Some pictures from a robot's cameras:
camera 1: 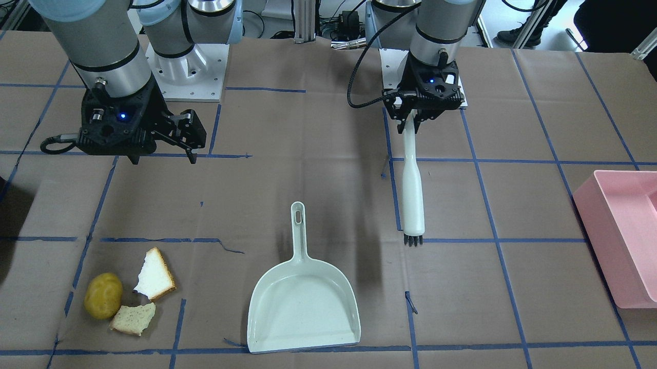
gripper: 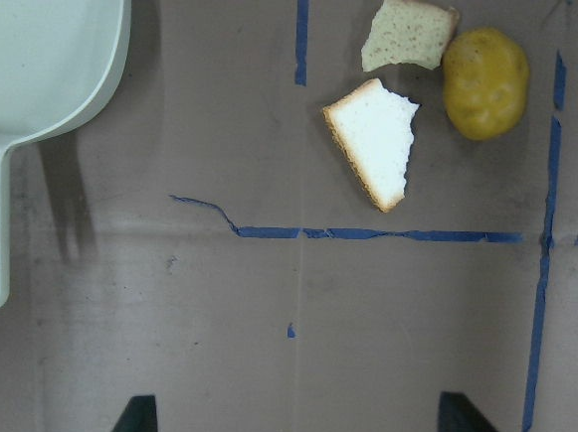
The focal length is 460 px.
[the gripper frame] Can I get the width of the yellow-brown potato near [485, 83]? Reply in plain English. About 7 cm, judging by the image.
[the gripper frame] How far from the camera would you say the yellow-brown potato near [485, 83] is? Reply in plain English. Somewhere near 38 cm.
